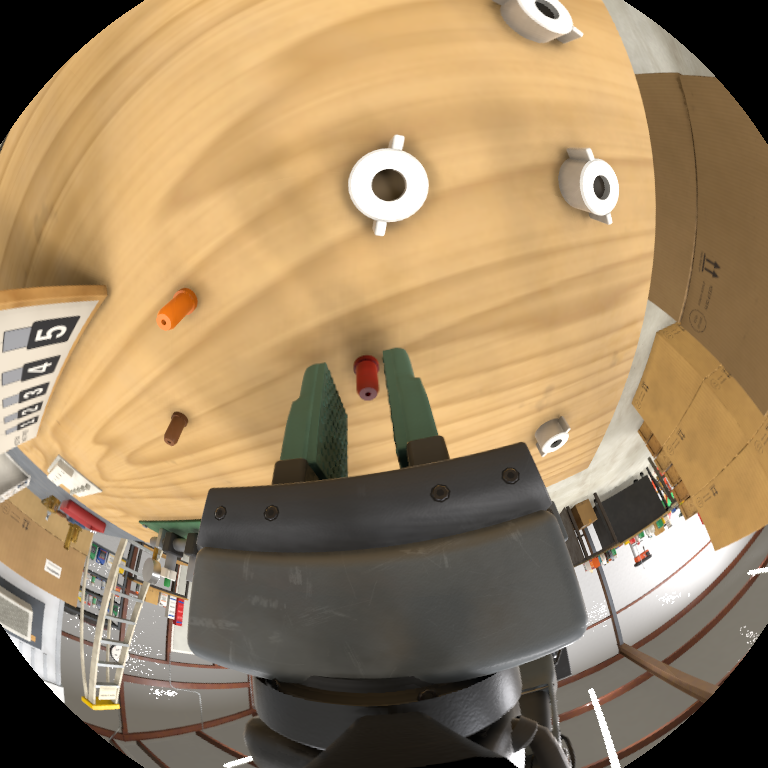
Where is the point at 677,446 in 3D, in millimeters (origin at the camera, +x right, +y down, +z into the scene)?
(2212, 471, 1150)

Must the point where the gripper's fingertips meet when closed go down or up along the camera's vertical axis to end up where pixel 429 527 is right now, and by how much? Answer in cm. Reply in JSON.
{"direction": "down", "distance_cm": 3.0}

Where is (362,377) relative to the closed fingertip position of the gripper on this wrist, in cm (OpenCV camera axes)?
(-0.1, -0.5, 1.0)

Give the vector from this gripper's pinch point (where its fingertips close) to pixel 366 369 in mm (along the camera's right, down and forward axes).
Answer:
(1, -9, 14)

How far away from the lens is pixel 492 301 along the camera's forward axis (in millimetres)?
137

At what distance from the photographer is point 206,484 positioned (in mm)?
243

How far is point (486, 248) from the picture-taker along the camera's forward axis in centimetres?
11.7

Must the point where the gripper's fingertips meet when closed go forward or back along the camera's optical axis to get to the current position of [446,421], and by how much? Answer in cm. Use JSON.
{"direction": "forward", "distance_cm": 6.9}

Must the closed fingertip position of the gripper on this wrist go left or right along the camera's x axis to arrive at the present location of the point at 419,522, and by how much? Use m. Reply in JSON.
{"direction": "right", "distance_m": 0.018}

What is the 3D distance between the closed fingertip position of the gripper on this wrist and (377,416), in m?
0.062

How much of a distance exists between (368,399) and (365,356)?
0.026 m

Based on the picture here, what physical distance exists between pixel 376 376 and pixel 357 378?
0.033ft

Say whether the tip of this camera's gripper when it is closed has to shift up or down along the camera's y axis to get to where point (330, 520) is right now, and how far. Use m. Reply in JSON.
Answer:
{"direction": "down", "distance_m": 0.031}

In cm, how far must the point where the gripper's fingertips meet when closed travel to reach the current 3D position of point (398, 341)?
3.6

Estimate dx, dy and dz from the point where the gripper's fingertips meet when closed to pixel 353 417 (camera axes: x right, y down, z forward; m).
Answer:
(-0.011, 0.022, 0.056)

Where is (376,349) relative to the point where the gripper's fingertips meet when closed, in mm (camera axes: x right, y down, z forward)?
(6, -21, 21)

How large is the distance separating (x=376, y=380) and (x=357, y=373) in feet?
0.040

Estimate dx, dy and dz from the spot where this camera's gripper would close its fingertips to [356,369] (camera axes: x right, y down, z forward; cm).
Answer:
(-0.5, -0.9, 2.1)

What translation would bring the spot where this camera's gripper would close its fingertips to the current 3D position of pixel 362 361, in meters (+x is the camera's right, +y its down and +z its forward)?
(-0.002, -0.014, 0.020)

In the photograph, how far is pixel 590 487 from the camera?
119.56 inches
